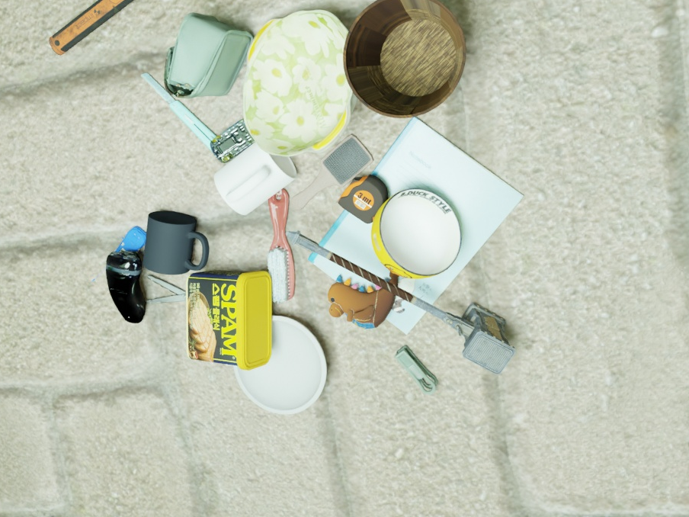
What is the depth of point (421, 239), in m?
0.883
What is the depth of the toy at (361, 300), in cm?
98.2
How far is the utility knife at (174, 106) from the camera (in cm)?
101.6
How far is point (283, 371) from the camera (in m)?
1.024
